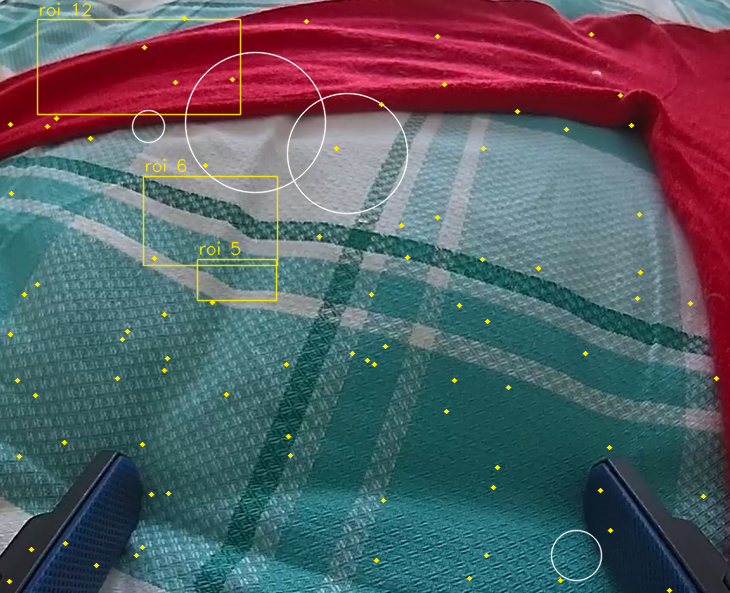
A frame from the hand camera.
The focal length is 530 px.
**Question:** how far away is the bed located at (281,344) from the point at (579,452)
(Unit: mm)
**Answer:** Looks like 67 mm.

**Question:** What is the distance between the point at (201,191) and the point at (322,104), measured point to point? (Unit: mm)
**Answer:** I get 59 mm.

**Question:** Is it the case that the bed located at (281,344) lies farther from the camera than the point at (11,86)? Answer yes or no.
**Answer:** no

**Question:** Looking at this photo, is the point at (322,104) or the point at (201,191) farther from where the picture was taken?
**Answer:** It's the point at (322,104).

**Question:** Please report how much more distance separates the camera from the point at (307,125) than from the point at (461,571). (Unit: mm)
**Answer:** Depth difference is 84 mm.

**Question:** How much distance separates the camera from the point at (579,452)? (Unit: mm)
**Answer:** Looks like 102 mm.

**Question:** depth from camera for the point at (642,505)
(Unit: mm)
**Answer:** Looks like 82 mm.

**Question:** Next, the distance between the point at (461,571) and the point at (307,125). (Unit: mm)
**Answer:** Roughly 139 mm in a straight line.

